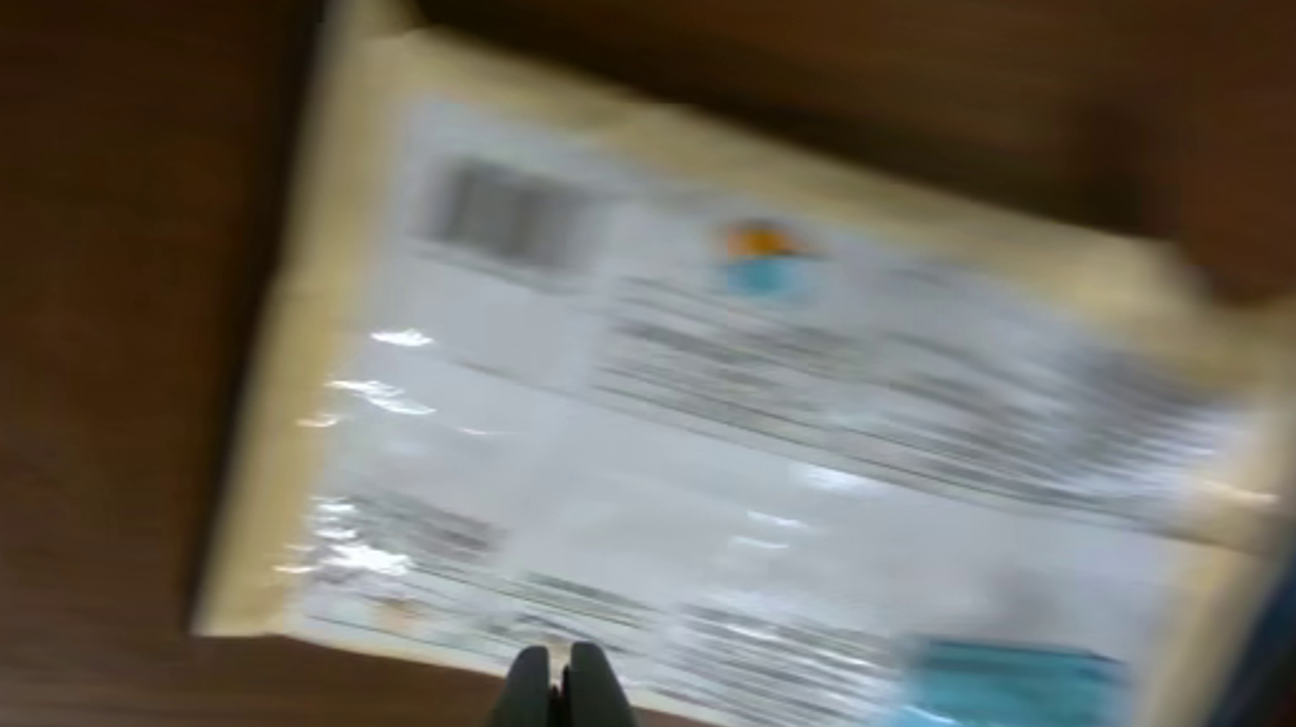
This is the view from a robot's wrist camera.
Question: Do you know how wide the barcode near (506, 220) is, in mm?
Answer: 20 millimeters.

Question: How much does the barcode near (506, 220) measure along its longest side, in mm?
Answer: 30 millimeters.

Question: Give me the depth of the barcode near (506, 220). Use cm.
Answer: 17.2 centimeters.

